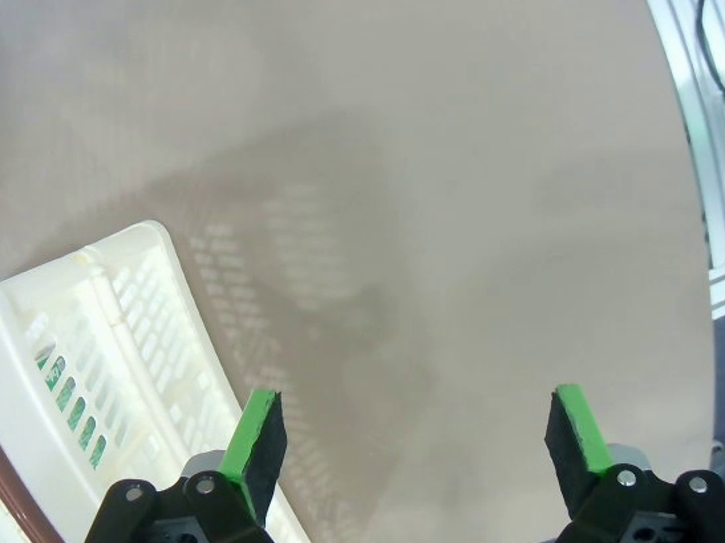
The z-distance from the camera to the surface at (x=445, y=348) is 31.9 centimetres.
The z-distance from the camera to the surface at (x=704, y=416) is 31.6 centimetres.
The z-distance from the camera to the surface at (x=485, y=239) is 29.7 centimetres.
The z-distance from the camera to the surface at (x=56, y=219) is 32.4 centimetres.
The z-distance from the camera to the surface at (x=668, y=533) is 7.7 centimetres.
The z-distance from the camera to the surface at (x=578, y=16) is 25.2 centimetres.
